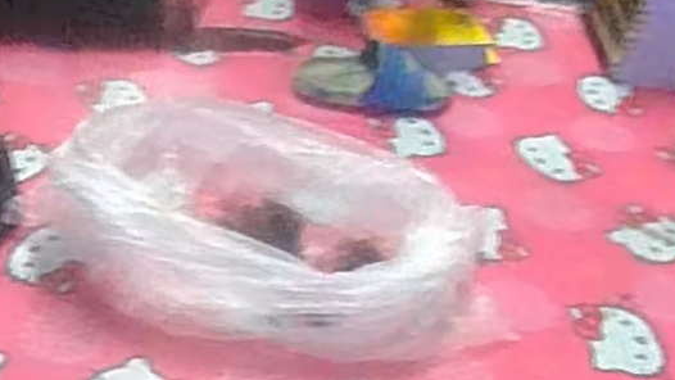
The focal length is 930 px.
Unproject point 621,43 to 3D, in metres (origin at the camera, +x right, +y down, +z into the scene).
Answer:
(0.338, -0.176, 1.182)

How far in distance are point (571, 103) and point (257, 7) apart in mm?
407

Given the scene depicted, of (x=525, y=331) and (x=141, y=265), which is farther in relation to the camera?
(x=525, y=331)

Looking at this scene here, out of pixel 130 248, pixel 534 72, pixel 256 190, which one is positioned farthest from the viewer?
pixel 534 72

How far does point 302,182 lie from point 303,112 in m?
0.22

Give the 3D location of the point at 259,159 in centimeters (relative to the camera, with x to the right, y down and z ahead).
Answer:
(-7.4, -2.8, 87.6)

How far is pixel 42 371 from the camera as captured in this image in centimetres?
69.8

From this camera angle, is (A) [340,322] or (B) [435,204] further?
(B) [435,204]

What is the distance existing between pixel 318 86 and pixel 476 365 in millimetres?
393

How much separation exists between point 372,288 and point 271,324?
86 millimetres

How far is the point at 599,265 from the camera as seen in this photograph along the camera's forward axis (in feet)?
3.05

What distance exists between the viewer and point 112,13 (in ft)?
3.79

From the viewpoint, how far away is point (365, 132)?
1.04 metres

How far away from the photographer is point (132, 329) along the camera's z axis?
29.47 inches

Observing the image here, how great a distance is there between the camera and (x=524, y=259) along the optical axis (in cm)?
91.2

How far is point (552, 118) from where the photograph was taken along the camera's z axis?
1125 millimetres

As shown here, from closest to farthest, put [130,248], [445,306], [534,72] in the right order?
1. [130,248]
2. [445,306]
3. [534,72]

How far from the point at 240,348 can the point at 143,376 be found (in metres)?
0.09

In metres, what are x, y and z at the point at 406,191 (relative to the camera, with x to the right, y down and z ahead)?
(0.060, 0.002, 0.842)

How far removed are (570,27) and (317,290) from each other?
707 millimetres

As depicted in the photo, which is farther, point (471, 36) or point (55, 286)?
point (471, 36)

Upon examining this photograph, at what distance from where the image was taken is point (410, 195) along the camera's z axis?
33.11 inches

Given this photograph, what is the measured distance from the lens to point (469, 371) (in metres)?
0.78
